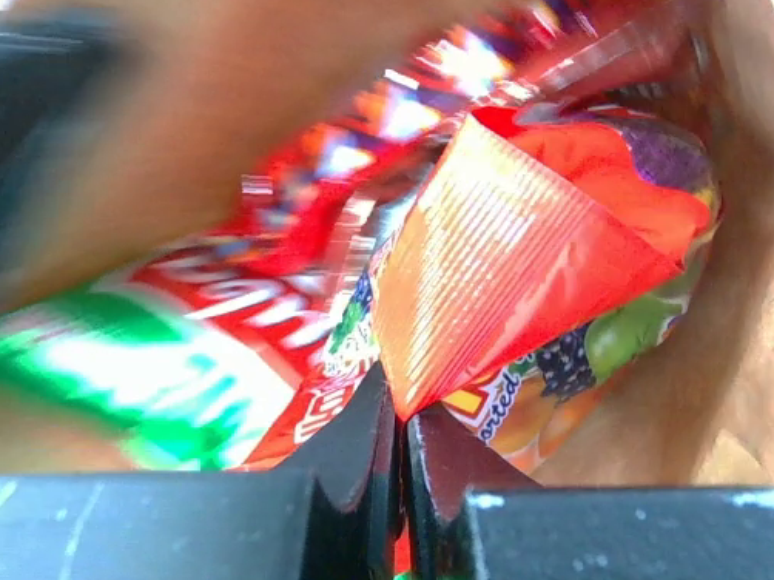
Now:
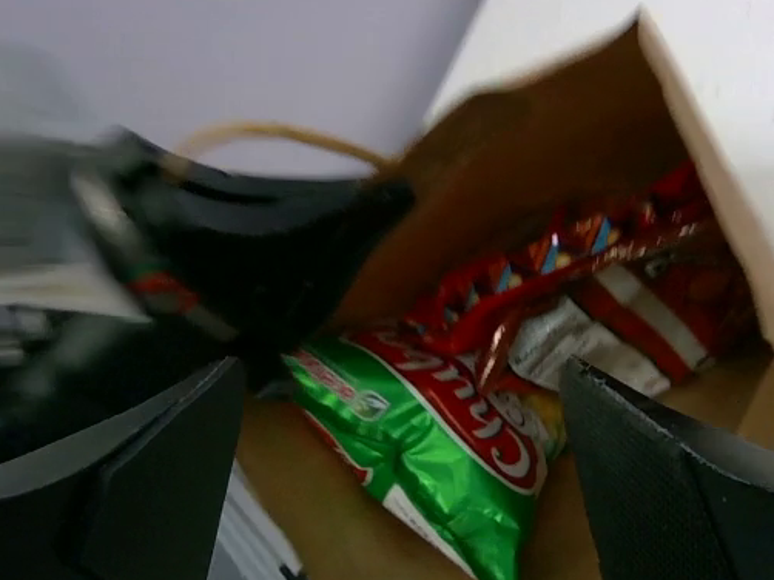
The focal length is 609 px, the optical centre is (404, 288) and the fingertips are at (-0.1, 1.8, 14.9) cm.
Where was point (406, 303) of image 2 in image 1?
[221, 207]
